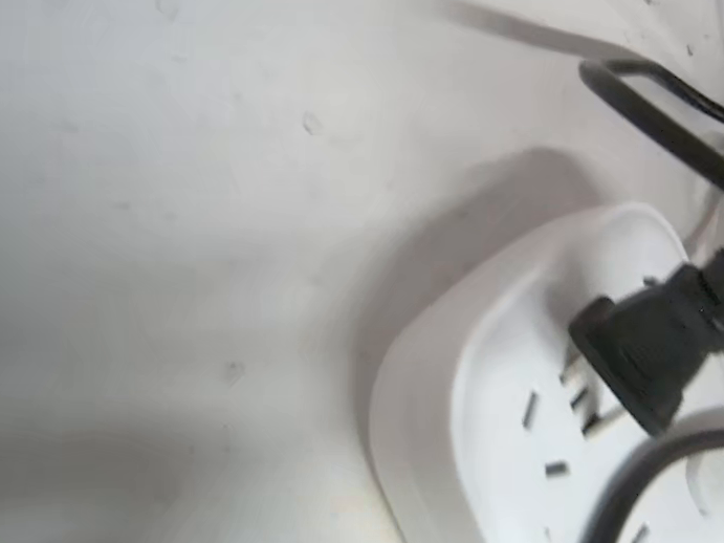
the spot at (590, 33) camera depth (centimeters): 20.9
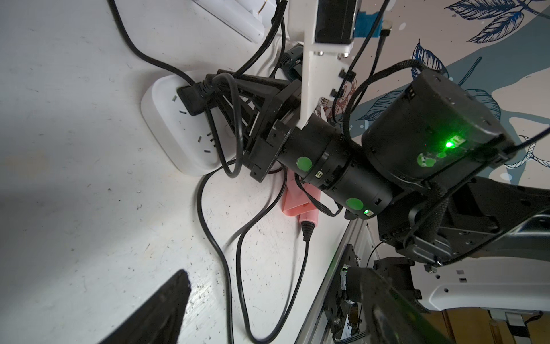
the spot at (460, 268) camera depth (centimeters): 29.2
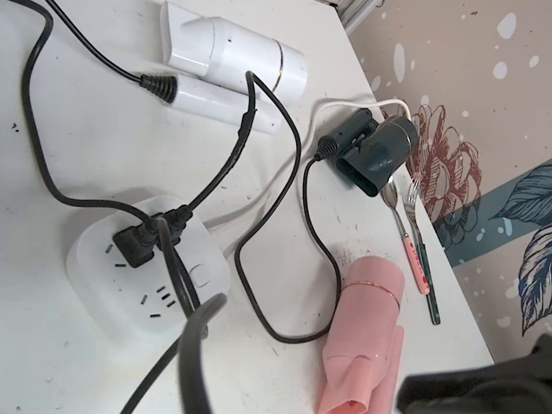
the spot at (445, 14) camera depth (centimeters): 65.3
